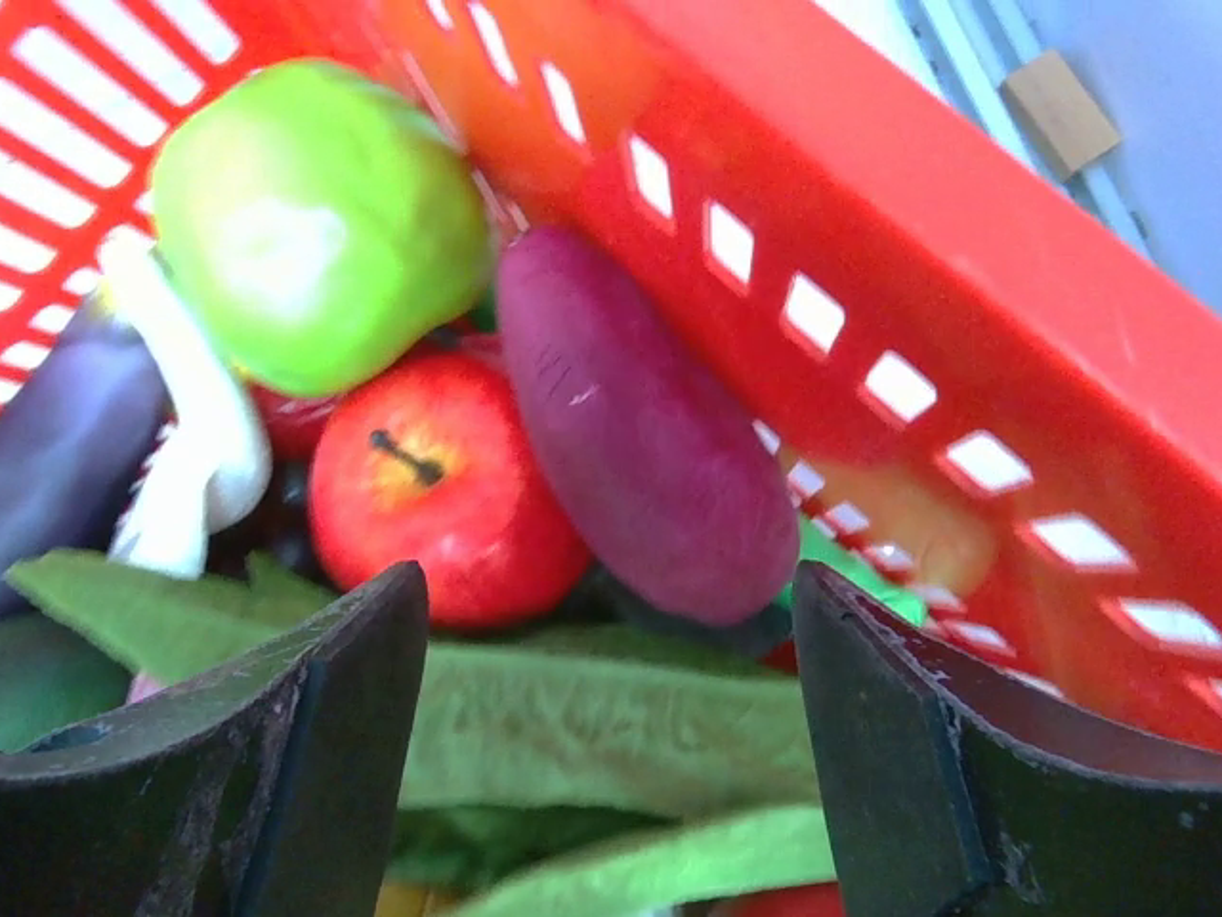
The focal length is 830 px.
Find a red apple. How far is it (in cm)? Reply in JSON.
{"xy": [432, 495], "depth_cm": 20.0}
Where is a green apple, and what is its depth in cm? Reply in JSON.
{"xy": [319, 209], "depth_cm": 17.6}
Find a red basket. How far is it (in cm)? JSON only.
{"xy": [1180, 549], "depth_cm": 9.1}
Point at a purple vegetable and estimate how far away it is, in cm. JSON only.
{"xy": [39, 491], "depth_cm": 22.9}
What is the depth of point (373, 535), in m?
0.200
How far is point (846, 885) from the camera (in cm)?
11.4
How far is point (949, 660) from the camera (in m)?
0.099
